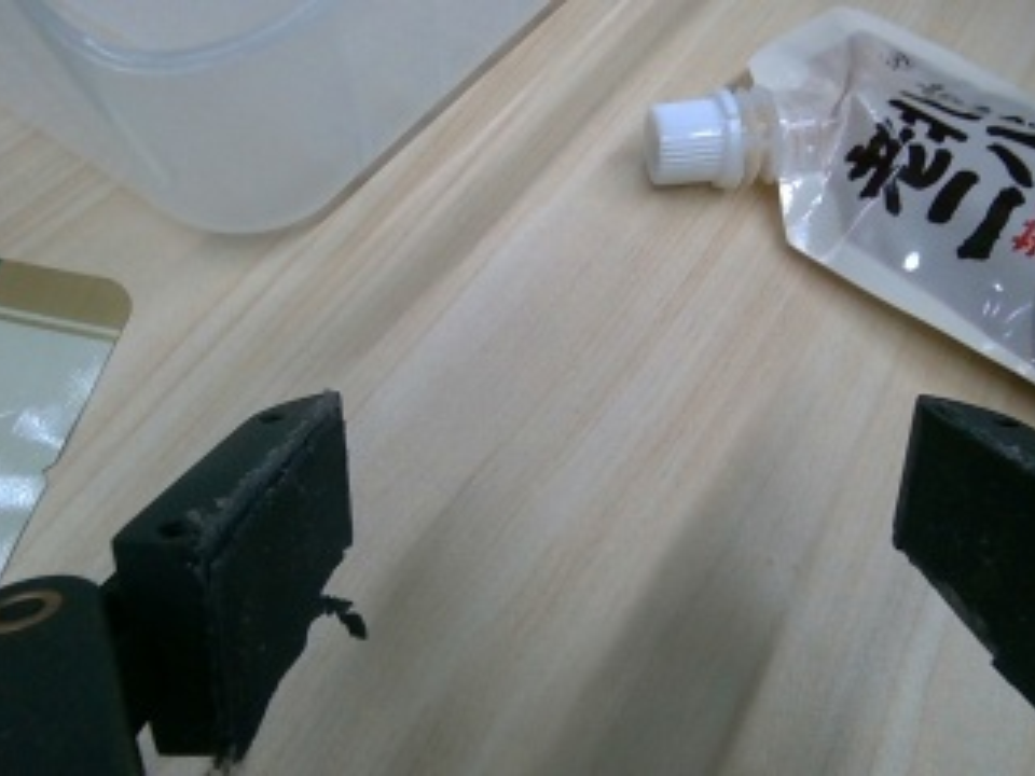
Does dragging the cap at (693, 130) leftward take it away from the middle of the image? -> No
Trimming one side off the image so that the cap at (693, 130) stays in, which side goes, the left or right? -> Left
